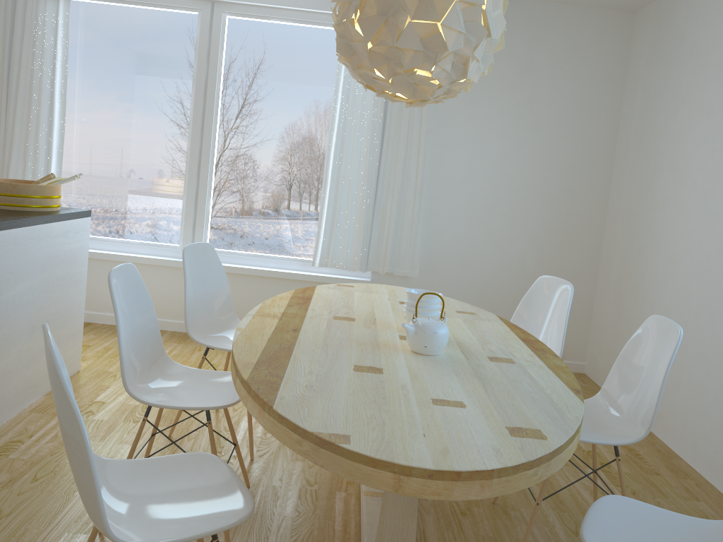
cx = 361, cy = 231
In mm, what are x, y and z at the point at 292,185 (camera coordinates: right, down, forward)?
(-520, -350, 4721)

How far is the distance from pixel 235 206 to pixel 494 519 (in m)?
2.99

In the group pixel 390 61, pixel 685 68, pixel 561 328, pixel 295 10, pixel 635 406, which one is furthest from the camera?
pixel 295 10

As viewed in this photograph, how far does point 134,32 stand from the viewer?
461 centimetres

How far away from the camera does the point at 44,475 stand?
2.48 metres

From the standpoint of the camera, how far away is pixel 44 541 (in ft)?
6.79

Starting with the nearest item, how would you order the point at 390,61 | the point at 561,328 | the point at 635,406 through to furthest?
the point at 390,61 < the point at 635,406 < the point at 561,328

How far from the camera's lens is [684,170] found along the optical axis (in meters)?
3.63

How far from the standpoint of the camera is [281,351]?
2006 millimetres

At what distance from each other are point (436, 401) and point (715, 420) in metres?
2.13

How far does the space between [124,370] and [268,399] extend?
30.2 inches

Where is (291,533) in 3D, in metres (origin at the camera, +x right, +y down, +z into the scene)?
(-0.25, 1.10, 2.26)

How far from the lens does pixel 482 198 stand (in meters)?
4.65

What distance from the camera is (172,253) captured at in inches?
186

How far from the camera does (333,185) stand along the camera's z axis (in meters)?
4.55

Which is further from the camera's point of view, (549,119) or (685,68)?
(549,119)

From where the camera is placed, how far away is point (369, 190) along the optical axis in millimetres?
4529

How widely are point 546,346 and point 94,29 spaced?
396 cm

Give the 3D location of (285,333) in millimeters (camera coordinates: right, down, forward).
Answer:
(-270, 363, 2225)

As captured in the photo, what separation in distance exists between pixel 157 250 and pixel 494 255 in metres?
2.54

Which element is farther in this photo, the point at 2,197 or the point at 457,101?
the point at 457,101

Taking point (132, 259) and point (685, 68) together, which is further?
point (132, 259)

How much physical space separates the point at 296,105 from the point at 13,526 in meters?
3.27
